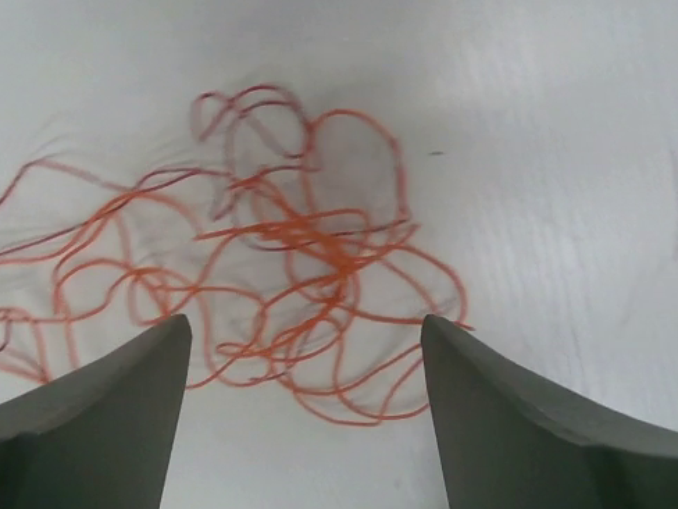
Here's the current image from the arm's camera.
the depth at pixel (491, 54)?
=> 21.3 cm
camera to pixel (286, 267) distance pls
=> 24.9 cm
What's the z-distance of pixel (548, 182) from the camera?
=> 22.6 cm
